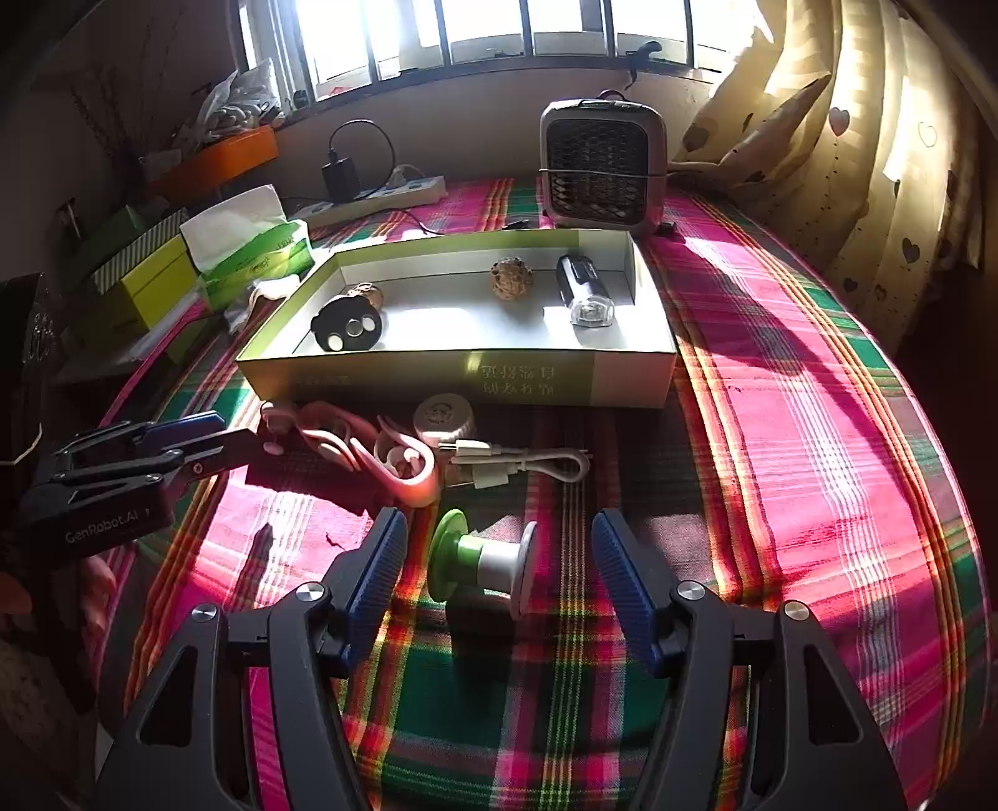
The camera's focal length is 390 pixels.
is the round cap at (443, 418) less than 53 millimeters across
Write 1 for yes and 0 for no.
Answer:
1
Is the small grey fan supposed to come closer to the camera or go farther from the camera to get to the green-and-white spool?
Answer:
Closer
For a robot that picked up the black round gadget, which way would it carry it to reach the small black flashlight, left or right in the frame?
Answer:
Right
